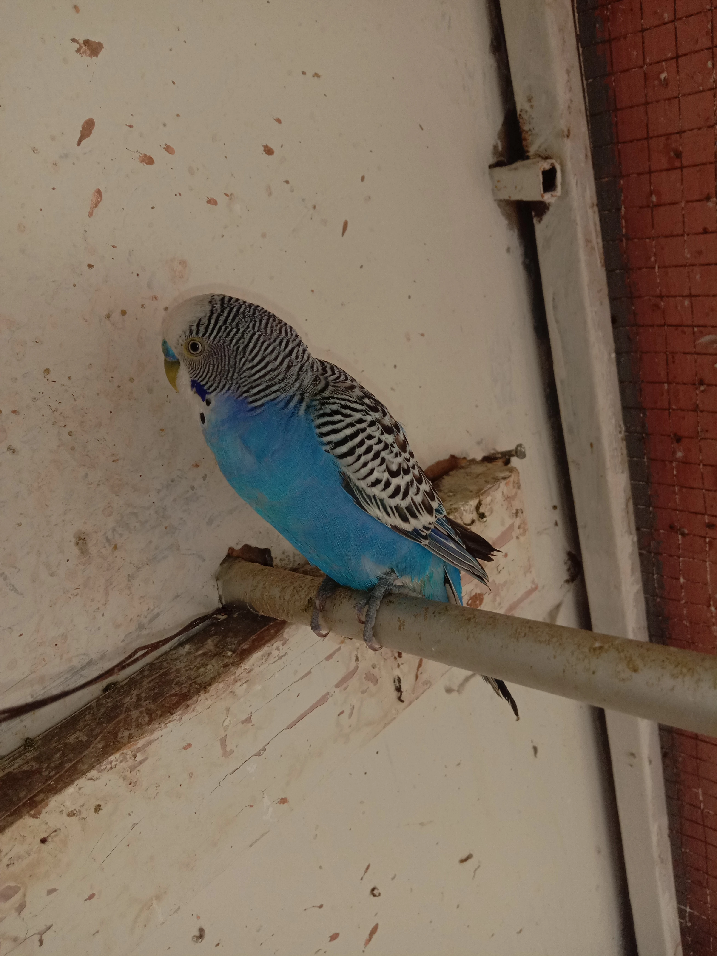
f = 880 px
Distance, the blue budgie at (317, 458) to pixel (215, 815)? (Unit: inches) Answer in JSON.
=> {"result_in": 4.8}
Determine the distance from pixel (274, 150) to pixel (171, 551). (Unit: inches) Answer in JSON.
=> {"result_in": 5.7}
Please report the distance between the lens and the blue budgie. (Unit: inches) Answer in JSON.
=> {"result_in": 10.8}
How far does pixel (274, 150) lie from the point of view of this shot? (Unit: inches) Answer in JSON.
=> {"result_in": 12.2}
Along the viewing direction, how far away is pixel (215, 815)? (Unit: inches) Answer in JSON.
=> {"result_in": 11.4}
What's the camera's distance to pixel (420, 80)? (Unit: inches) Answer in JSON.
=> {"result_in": 14.1}
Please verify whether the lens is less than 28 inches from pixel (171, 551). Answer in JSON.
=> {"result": true}
